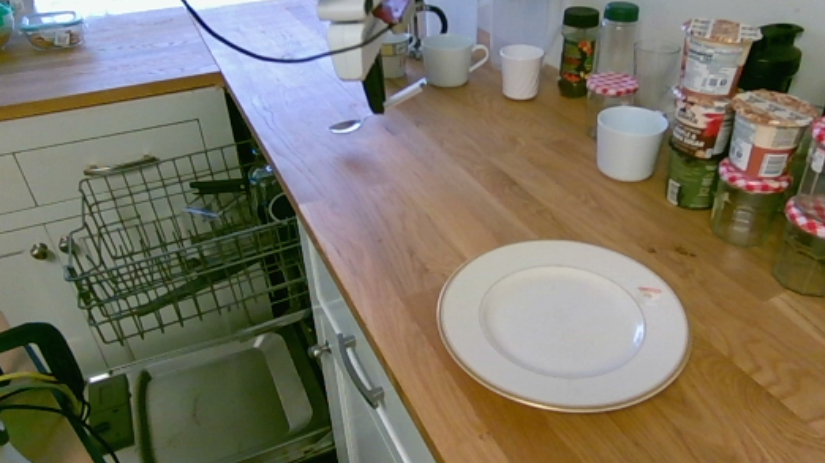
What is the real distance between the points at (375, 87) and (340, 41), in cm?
13.4
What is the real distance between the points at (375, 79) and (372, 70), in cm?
1.7
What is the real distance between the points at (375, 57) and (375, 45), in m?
0.028
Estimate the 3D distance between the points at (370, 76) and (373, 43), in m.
0.053
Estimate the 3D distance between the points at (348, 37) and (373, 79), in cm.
12.3
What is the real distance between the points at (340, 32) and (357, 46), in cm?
2.8
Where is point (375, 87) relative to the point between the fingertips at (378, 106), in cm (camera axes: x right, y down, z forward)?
0.1, -2.1, -4.1
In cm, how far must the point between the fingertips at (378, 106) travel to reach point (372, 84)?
5.2
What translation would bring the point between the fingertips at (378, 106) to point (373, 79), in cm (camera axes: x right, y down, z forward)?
0.0, -3.1, -5.2
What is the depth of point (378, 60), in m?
0.919
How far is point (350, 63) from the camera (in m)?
0.806
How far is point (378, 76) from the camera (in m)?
0.920
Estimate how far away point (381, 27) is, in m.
0.909
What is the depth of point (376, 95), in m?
0.930
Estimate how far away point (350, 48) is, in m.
0.794
